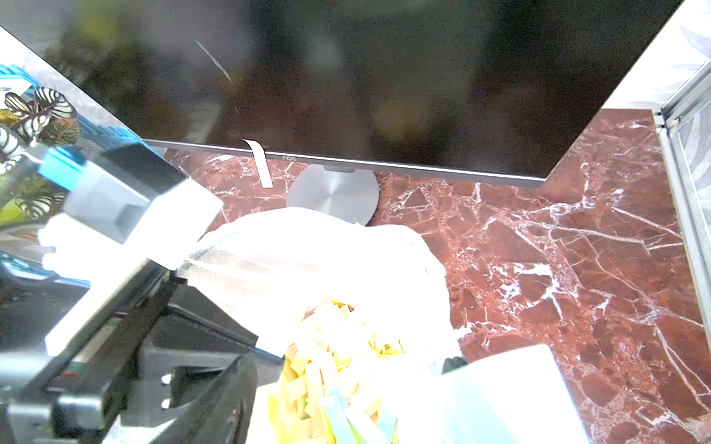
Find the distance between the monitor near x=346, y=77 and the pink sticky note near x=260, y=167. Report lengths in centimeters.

~20.8 cm.

